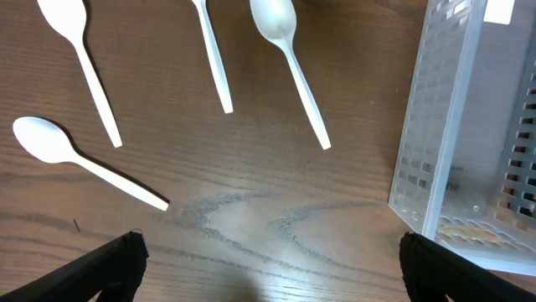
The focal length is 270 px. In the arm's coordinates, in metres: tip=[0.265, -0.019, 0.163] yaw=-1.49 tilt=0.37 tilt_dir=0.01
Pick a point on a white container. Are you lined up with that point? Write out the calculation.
White container: pixel (462, 200)
Going straight down, the gripper lands at: (264, 170)
Error right in the image ≈ 0.201 m
Error up in the image ≈ -0.029 m
Image right, in the arm's axes = (cos(yaw), sin(yaw)) = (cos(-1.49), sin(-1.49)) = (0.081, -0.997)
Image up, in the arm's axes = (-sin(yaw), cos(yaw)) = (0.997, 0.081)
Move = error right × image right + error up × image up = 0.201 × (0.081, -0.997) + (-0.029) × (0.997, 0.081) = (-0.013, -0.203) m
Target = tip + move = (0.265, -0.019) + (-0.013, -0.203) = (0.252, -0.222) m
Distance to move = √((-0.013)² + (-0.203)²) = 0.203 m
Lined up (within 0.02 m)? 0.203 ≥ 0.02, so no
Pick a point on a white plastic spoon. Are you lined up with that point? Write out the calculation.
White plastic spoon: pixel (42, 137)
Going straight down, the gripper lands at: (264, 170)
Error right in the image ≈ -0.217 m
Error up in the image ≈ 0.033 m
Image right, in the arm's axes = (cos(yaw), sin(yaw)) = (cos(-1.49), sin(-1.49)) = (0.081, -0.997)
Image up, in the arm's axes = (-sin(yaw), cos(yaw)) = (0.997, 0.081)
Move = error right × image right + error up × image up = -0.217 × (0.081, -0.997) + 0.033 × (0.997, 0.081) = (0.015, 0.219) m
Target = tip + move = (0.265, -0.019) + (0.015, 0.219) = (0.280, 0.200) m
Distance to move = √(0.015² + 0.219²) = 0.220 m
Lined up (within 0.02 m)? 0.220 ≥ 0.02, so no
